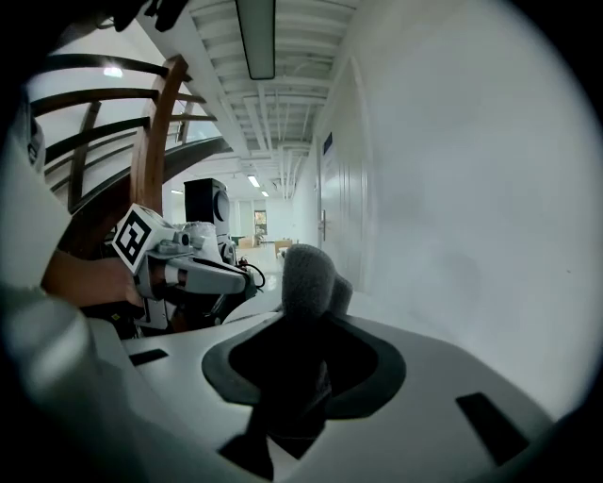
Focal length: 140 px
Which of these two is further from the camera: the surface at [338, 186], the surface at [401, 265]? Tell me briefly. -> The surface at [338, 186] lies farther out.
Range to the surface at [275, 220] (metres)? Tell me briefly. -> Its depth is about 4.8 m.
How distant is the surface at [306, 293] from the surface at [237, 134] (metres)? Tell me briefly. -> Just about 2.6 m.
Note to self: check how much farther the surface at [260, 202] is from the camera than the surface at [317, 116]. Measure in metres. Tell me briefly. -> About 3.2 m further away.
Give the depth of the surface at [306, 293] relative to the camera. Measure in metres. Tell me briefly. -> Roughly 0.1 m.
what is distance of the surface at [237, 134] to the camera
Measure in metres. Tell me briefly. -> Somewhere near 1.8 m.
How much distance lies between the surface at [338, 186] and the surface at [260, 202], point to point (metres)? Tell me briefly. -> Roughly 4.1 m in a straight line.
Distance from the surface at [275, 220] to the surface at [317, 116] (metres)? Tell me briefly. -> About 3.6 m, straight-line.
